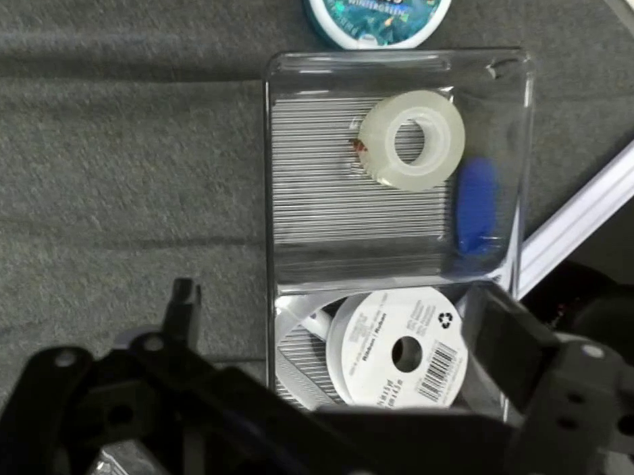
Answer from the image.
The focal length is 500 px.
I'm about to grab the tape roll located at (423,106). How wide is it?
About 6.1 centimetres.
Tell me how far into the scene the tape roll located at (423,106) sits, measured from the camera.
About 28.1 centimetres.
